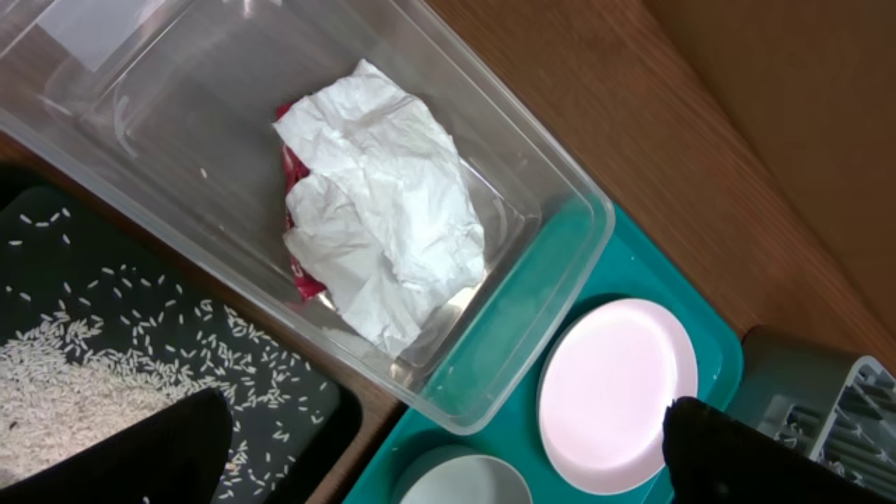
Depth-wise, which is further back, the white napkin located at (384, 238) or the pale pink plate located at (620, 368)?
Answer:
The pale pink plate
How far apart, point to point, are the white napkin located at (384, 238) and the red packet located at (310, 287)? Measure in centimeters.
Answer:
5.8 centimeters
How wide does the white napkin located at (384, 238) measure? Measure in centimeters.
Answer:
17.6 centimeters
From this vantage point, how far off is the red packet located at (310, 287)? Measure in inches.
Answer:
11.7 inches
